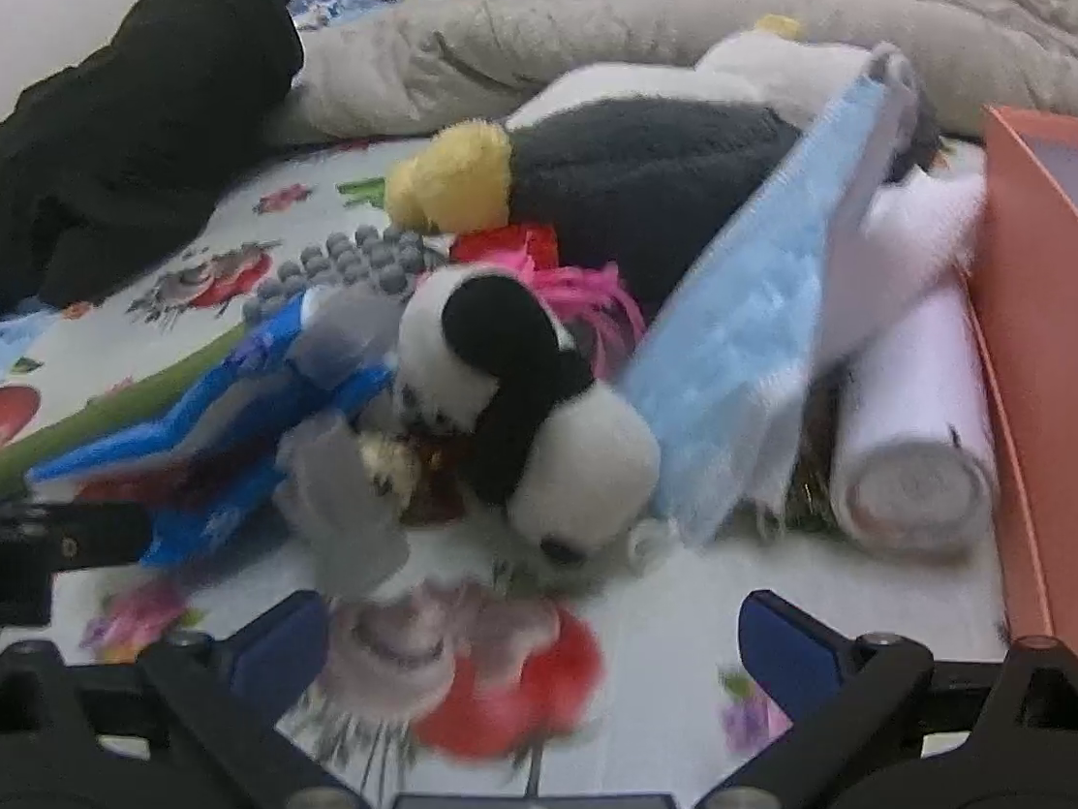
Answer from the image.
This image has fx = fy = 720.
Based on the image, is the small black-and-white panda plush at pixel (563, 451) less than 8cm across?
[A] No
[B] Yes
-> [B]
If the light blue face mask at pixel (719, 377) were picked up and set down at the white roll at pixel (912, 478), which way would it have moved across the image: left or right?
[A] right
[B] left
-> [A]
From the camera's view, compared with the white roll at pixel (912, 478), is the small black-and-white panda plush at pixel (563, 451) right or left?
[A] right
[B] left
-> [B]
